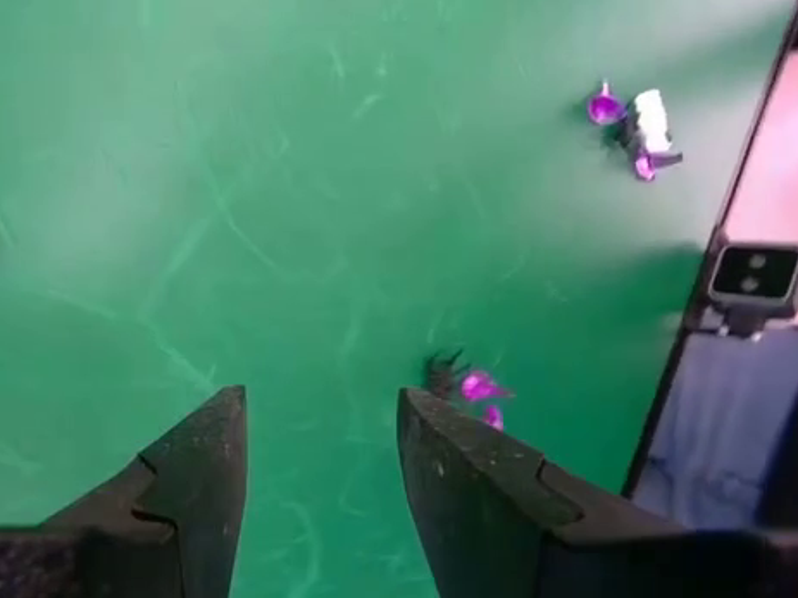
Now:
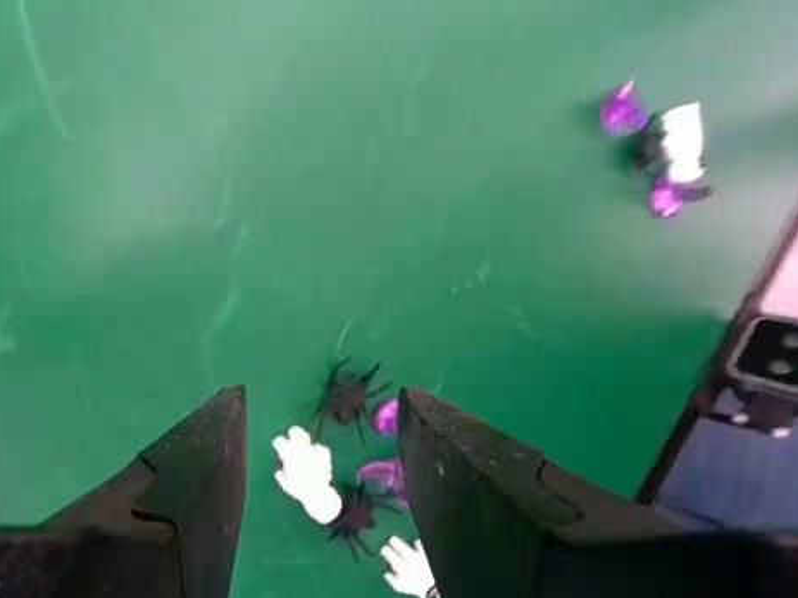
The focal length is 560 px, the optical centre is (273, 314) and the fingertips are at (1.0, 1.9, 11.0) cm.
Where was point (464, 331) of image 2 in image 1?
[513, 309]
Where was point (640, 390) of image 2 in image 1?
[642, 323]
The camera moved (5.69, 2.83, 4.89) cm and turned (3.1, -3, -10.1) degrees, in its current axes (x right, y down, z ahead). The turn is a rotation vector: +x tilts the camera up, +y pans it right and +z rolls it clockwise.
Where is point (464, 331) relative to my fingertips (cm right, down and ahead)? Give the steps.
Match in image 1: (513, 309)
Lens distortion: small
With the camera's turn undone = (513, 309) rotated by (-3.1, 3, 10.1) degrees = (544, 385)
Parallax in x = 544 − 464 = 80 px
Pixels from centre = 544 − 273 = 271 px
Depth = (focal length × move right − pixels from centre × move ahead) / parallax = (560 × 5.69 − 271 × 4.89) / 80 = (3186.4 − 1325.19) / 80 = 1861.21 / 80 = 23.3 cm
Right of the camera = (x − centre x) × depth / focal length = (464 − 273) × 23.3 / 560 = 7.9 cm
Down from the camera = (y − centre y) × depth / focal length = (331 − 314) × 23.3 / 560 = 0.7 cm
Offset = (right, down, depth) − fingertips = (7.9, 0.7, 23.3) − (1.0, 1.9, 11.0) = (6.9, -1.2, 12.3) cm
Is that point where the fingertips would close? no
